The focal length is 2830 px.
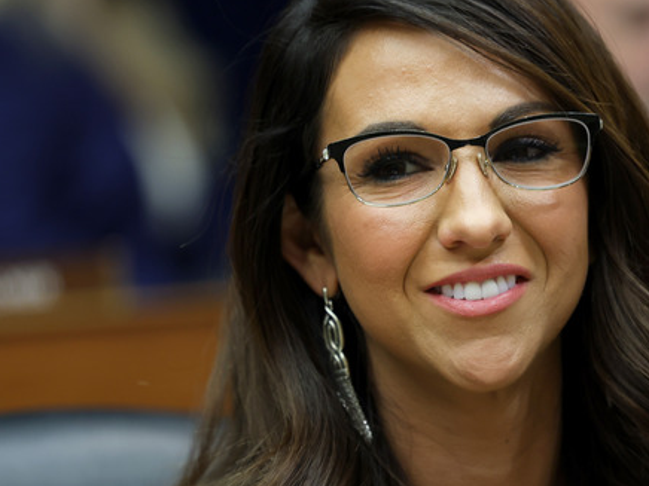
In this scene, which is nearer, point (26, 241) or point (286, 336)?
point (286, 336)

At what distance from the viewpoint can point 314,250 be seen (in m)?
2.93

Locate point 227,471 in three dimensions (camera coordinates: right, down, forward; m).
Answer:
(-0.10, 0.23, 2.85)

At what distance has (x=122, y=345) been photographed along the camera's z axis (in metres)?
4.87

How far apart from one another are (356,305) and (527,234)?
22 centimetres

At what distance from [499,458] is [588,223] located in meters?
0.26

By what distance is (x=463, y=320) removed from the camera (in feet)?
8.26

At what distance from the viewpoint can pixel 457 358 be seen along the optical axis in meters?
2.52

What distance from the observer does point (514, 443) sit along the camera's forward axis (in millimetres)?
2823

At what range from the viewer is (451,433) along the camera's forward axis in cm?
279

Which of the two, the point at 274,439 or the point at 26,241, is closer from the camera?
the point at 274,439

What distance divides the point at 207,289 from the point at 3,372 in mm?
756

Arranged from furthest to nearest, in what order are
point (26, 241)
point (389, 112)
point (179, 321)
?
point (26, 241)
point (179, 321)
point (389, 112)

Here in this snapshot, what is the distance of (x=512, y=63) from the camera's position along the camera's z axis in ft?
8.47

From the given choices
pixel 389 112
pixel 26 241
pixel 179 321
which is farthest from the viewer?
pixel 26 241

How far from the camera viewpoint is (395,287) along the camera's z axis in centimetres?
258

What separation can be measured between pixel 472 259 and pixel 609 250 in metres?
0.40

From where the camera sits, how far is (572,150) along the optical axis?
2.67 meters

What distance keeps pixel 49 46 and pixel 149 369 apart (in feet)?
6.06

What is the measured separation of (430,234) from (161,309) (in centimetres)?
247

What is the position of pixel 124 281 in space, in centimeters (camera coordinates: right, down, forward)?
(-36, 7, 516)

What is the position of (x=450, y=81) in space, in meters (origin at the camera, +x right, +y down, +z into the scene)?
(0.11, -0.15, 2.57)

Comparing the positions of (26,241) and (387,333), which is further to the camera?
(26,241)
